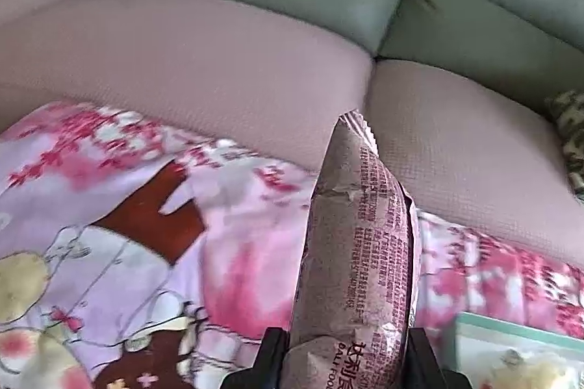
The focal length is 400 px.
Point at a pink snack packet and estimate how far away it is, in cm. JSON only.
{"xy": [359, 267], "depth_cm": 11.0}
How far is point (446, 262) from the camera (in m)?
0.389
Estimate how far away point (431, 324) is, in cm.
32.8
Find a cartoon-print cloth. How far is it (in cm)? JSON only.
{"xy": [110, 261], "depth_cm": 25.8}
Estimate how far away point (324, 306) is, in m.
0.105
